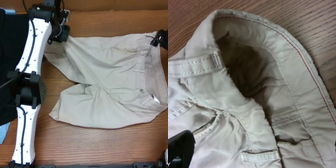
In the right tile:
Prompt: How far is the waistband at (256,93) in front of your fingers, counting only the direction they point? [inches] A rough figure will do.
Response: 4

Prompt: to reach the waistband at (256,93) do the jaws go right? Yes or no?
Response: no

